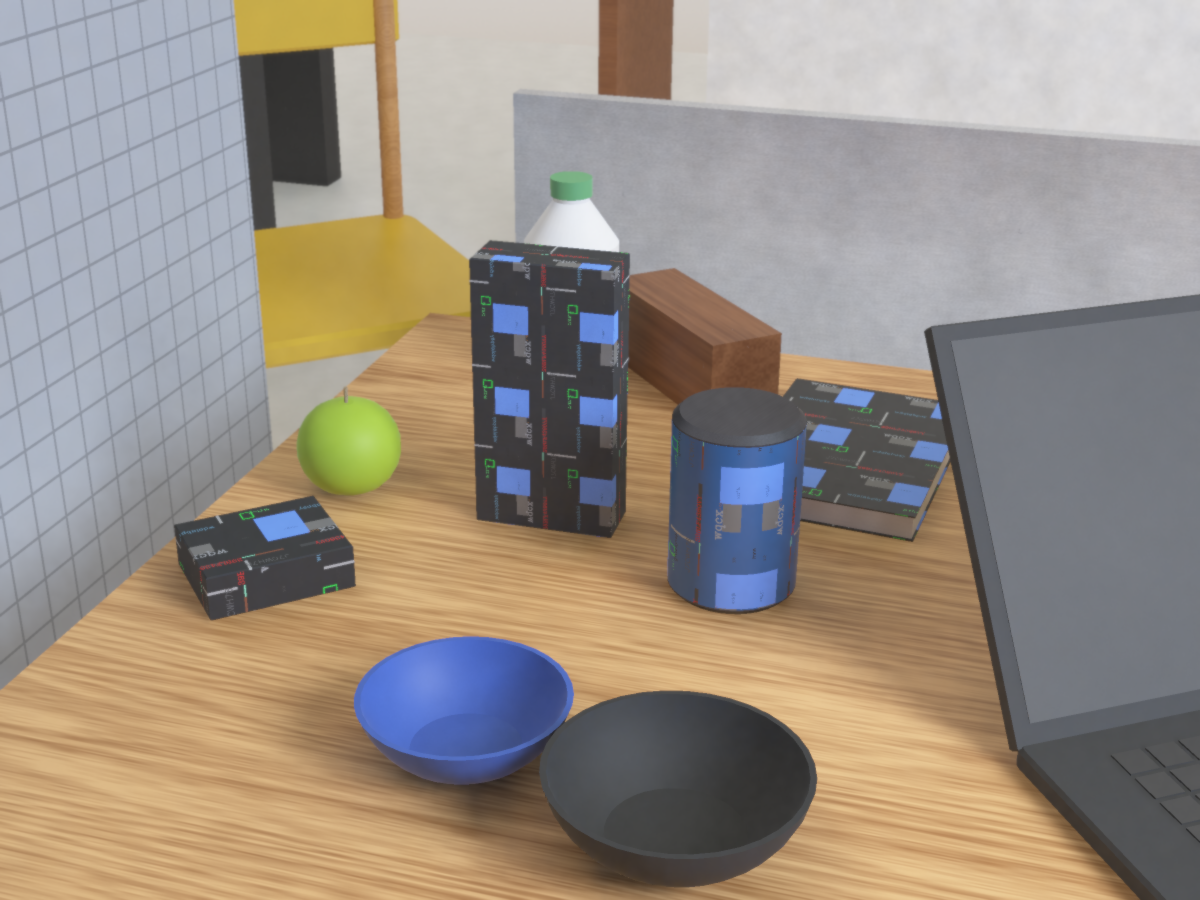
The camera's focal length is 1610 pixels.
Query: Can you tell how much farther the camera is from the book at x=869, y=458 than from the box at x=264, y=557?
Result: 14.5cm
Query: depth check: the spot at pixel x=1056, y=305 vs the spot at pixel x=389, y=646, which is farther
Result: the spot at pixel x=1056, y=305
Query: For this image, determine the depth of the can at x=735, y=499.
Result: 86.8cm
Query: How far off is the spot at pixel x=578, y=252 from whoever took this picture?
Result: 93.9cm
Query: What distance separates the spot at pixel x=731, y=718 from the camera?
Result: 75.5cm
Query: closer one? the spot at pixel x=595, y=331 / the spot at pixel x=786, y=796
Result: the spot at pixel x=786, y=796
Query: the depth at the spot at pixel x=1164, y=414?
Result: 82.4cm
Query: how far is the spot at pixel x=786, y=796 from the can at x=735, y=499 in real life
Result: 19.5cm
